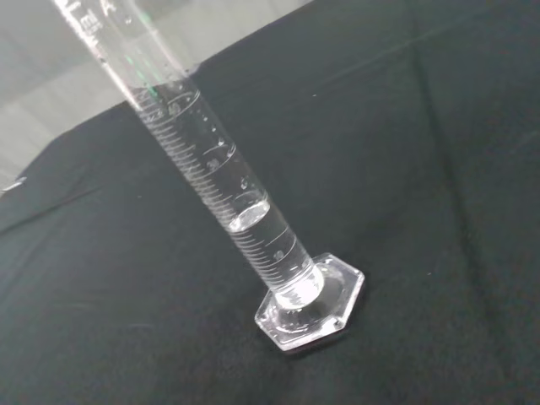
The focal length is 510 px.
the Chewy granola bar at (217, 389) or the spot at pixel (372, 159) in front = Not in frame.
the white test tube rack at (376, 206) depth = No white test tube rack visible.
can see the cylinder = Yep.
